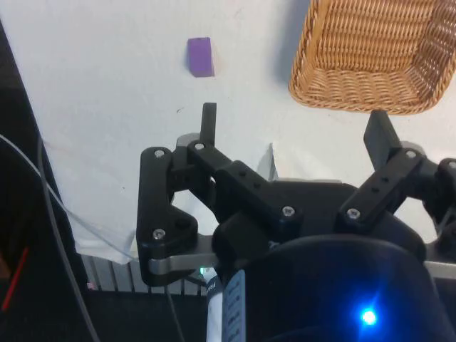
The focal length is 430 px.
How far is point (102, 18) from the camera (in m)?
0.551
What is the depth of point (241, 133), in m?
0.681
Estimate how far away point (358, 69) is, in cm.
58.2
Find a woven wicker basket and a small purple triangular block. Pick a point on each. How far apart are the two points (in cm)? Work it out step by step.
Woven wicker basket: at (356, 99), depth ≈ 56.5 cm
Small purple triangular block: at (200, 56), depth ≈ 56.7 cm
Gap across the image ≈ 21.0 cm
Depth gap = 56.7 - 56.5 = 0.2 cm
Straight-line distance = √(gap across the image² + depth gap²) = √(21.0² + 0.2²) = 21.0 cm
